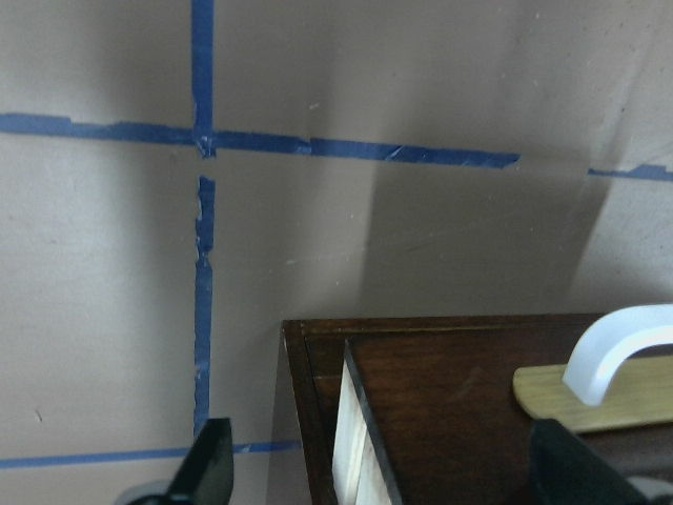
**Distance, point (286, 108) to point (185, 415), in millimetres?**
223 millimetres

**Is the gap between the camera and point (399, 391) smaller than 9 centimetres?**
no

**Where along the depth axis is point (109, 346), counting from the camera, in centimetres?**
30.4 centimetres

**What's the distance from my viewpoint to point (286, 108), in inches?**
10.0 inches

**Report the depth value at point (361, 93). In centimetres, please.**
25.9 centimetres

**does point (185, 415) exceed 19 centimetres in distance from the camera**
yes

